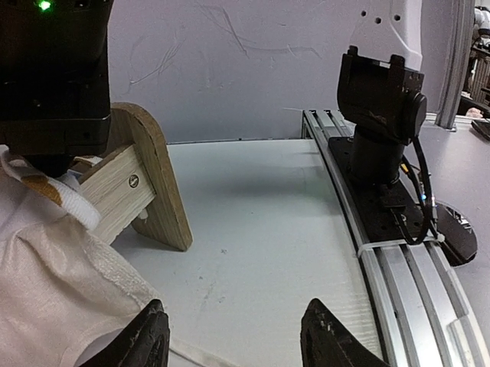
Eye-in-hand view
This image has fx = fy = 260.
- If you stood beside the camera facing the same way as the lens, which side is the cream bear-print ruffled cushion near (53, 283) on, left or right?
a. left
b. right
- a. left
- Fill the blank with right or left so the sentence is incorrect for the camera view: 'The gripper is not to the ___ of the ribbed aluminium rail near (398, 267).'
a. left
b. right
- a. left
